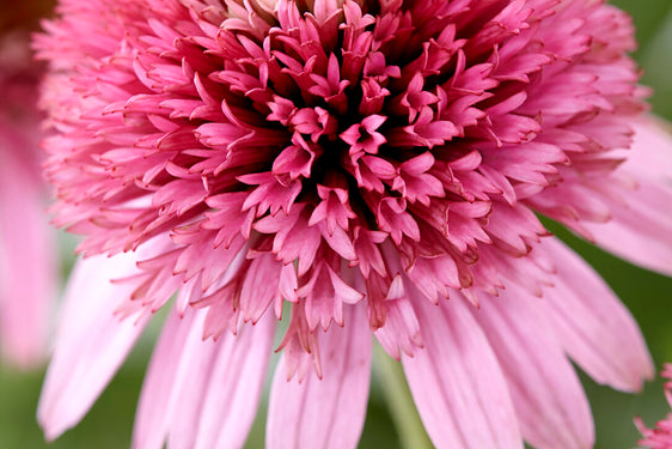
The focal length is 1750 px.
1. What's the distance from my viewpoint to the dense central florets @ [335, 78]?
Roughly 0.165 m.
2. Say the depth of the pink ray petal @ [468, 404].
Roughly 0.167 m from the viewpoint.
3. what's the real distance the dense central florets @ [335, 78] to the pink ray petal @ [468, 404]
Straight line: 0.033 m.
